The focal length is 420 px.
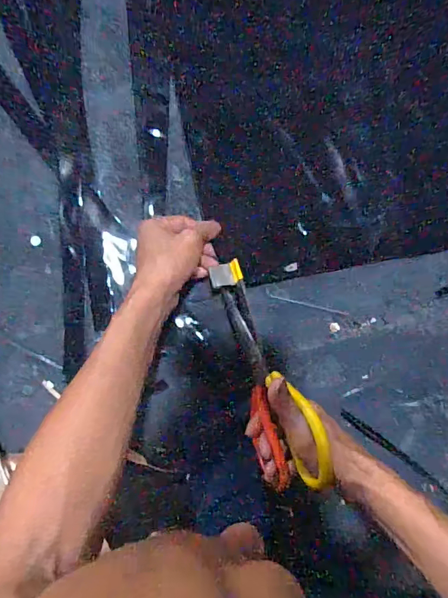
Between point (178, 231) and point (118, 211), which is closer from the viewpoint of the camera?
point (178, 231)

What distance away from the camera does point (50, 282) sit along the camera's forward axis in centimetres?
50.3

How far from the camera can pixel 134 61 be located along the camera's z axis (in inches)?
19.09

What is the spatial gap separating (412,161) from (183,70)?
0.994 feet

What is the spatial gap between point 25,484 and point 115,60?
1.465 ft

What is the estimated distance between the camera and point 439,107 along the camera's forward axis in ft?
1.652

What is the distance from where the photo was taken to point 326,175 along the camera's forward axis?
0.532 meters

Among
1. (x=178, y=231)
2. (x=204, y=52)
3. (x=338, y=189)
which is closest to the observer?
(x=178, y=231)

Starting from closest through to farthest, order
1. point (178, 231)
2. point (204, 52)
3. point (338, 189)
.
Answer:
point (178, 231)
point (204, 52)
point (338, 189)

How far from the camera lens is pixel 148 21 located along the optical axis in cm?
47.2

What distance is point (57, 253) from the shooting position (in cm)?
50.4

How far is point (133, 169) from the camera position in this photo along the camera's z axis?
0.506 meters

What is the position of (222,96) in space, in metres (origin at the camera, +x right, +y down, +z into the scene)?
(-0.002, -0.242, 0.498)

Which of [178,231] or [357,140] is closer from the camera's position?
[178,231]

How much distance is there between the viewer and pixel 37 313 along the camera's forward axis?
50.3 cm

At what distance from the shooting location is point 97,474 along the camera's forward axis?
0.319 metres

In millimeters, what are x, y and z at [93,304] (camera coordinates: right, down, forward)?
(-158, 7, 506)

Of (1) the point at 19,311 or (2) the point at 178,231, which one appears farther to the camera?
(1) the point at 19,311

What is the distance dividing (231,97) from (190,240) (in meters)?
0.203

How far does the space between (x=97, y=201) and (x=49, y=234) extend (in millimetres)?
71

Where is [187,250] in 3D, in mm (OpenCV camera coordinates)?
(-36, -48, 416)

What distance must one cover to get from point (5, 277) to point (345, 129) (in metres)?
0.451

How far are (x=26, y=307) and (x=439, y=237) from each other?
520 millimetres
